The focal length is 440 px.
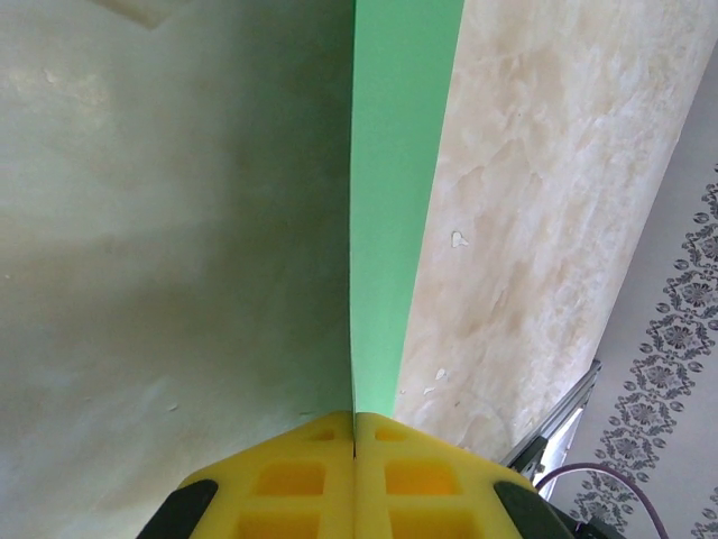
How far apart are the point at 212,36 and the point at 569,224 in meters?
0.27

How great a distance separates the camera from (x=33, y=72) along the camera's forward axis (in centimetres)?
6.6

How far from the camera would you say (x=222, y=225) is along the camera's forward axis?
99 millimetres

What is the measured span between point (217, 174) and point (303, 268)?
0.125ft

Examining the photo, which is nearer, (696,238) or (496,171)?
(496,171)

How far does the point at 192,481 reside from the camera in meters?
0.06

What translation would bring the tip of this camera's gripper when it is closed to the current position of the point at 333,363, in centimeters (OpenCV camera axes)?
(-0.7, -0.4, 5.5)

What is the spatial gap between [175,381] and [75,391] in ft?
0.07

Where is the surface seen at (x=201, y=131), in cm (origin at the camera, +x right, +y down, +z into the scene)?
(-3.0, -2.8, 8.8)

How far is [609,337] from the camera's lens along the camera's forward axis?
0.61 metres

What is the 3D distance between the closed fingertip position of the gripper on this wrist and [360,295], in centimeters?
4.5

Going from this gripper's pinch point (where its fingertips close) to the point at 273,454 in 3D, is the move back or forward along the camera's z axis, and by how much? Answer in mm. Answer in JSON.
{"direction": "back", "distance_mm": 22}

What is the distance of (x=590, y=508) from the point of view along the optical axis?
0.66 m

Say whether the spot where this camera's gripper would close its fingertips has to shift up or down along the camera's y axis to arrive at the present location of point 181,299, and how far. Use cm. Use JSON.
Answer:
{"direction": "up", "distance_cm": 2.8}

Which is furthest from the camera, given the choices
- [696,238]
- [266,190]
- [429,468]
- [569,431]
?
[569,431]

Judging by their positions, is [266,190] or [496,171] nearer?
[266,190]

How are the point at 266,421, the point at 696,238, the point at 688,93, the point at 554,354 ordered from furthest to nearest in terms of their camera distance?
the point at 696,238 > the point at 688,93 > the point at 554,354 > the point at 266,421

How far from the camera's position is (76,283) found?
0.08m

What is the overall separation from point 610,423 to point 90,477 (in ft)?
2.30

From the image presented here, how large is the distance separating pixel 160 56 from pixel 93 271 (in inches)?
1.62

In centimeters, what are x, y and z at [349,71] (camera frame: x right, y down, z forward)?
(-0.1, -5.1, 11.1)

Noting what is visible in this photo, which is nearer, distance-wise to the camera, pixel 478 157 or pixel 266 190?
pixel 266 190

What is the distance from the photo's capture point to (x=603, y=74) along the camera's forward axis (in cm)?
24.2

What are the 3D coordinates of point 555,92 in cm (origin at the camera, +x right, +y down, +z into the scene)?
(9.5, -8.4, 20.4)

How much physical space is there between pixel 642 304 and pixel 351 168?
598mm

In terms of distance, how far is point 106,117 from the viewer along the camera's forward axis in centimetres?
7.5

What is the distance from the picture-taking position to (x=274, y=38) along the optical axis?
93 mm
